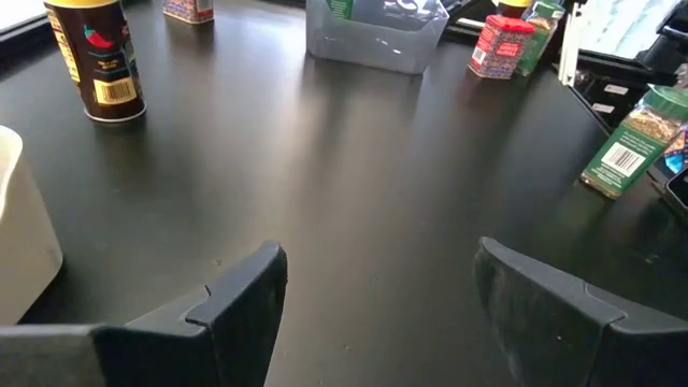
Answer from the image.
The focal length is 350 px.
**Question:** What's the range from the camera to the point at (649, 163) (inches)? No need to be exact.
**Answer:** 15

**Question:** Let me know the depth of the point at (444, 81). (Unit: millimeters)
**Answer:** 604

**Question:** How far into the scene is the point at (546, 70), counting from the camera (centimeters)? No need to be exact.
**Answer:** 76

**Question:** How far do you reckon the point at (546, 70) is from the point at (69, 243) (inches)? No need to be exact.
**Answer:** 34

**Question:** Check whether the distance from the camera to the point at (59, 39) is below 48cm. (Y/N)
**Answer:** Y

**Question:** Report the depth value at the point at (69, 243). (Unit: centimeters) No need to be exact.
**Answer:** 25

